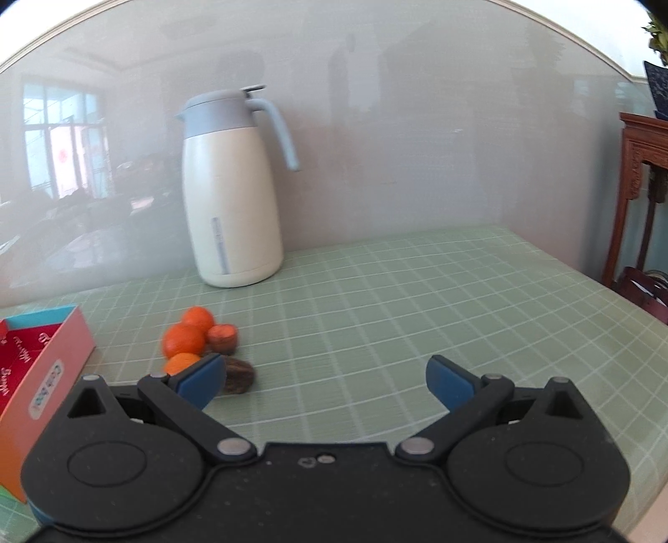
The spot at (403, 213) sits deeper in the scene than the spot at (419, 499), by 19.7 inches.
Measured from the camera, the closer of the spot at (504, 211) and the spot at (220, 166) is the spot at (220, 166).
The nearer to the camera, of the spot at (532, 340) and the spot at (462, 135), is the spot at (532, 340).
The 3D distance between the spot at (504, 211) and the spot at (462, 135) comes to 7.7 inches.
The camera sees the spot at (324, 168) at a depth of 19.0 inches.
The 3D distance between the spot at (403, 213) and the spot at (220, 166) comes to 13.1 inches.
